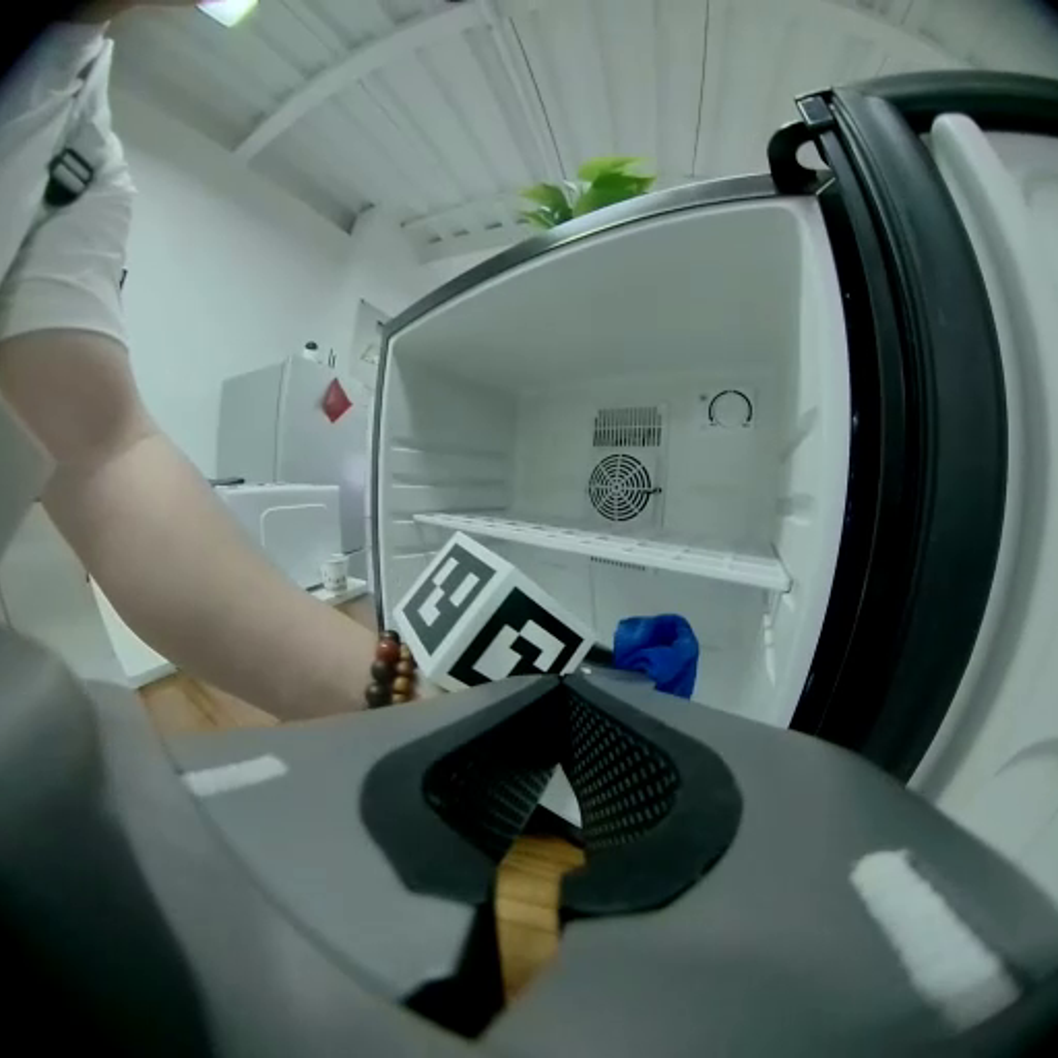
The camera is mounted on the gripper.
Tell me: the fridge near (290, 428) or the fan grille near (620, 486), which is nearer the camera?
the fan grille
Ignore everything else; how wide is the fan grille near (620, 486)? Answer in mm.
78 mm
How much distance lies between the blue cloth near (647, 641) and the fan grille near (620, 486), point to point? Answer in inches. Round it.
7 in
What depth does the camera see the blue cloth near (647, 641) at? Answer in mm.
242 mm
